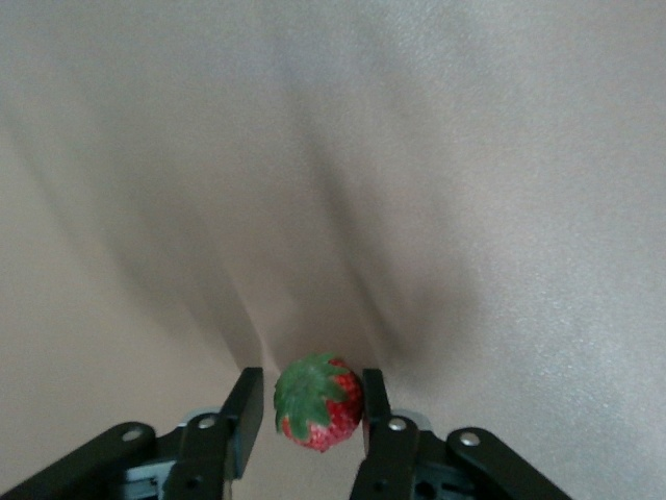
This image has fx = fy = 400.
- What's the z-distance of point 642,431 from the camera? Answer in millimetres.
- 133 mm
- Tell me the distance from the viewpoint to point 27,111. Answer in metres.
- 0.16 m
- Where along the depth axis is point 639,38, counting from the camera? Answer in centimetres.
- 11 cm
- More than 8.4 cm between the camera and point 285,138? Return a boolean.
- True
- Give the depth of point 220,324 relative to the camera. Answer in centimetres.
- 16 cm
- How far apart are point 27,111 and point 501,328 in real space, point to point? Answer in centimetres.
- 20 cm
